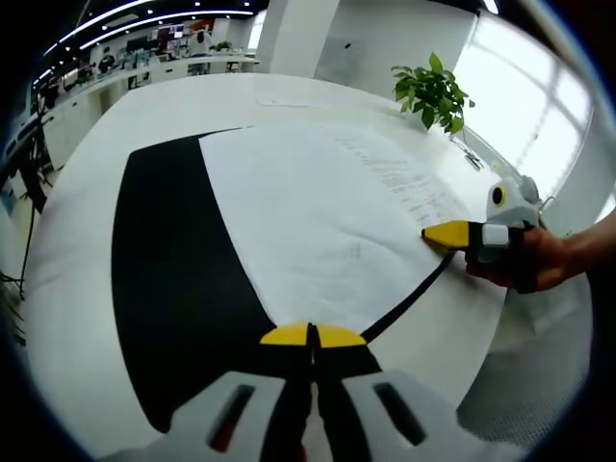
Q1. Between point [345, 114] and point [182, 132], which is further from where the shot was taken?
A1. point [345, 114]

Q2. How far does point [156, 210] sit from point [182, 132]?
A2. 17.5 cm

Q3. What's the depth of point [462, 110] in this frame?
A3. 59.8 cm

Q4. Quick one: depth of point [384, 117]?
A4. 61.7 cm

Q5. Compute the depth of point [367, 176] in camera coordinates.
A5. 25.2 cm

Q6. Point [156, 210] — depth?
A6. 14.7 cm

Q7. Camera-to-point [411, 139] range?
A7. 52.1 cm

